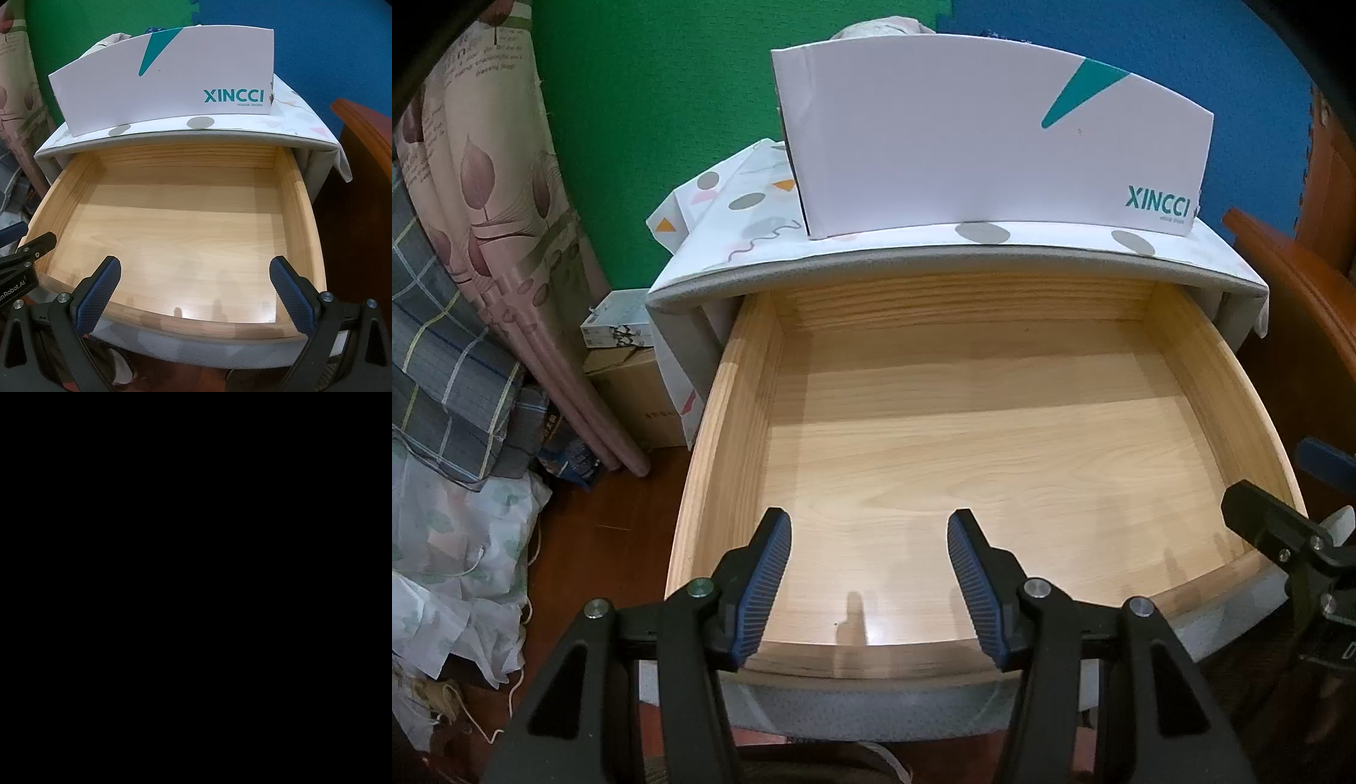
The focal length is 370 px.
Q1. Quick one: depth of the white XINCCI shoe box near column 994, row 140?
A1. ~14.9 cm.

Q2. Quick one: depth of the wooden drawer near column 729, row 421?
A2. ~22.7 cm.

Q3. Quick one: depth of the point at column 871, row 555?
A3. ~23.0 cm.

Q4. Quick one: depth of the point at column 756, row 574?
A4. ~8.3 cm.

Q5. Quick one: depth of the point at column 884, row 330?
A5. ~35.3 cm.

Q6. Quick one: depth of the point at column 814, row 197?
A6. ~17.6 cm.

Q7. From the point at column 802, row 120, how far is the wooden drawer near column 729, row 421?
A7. ~18.4 cm.

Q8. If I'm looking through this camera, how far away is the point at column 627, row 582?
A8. ~53.8 cm.

